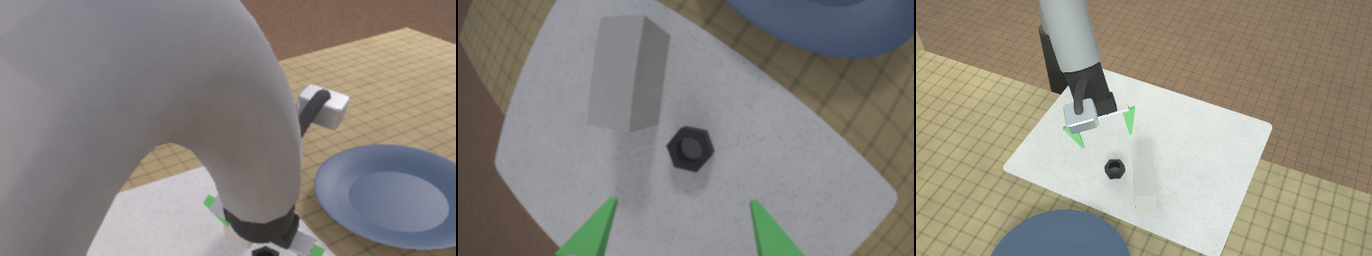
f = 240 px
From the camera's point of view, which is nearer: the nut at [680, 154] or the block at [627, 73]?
It's the block.
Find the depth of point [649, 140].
The depth is 8.1 inches.
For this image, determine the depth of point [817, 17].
Maybe 5.9 inches.
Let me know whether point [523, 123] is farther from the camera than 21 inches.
nope
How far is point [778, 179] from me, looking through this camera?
Maybe 7.1 inches.
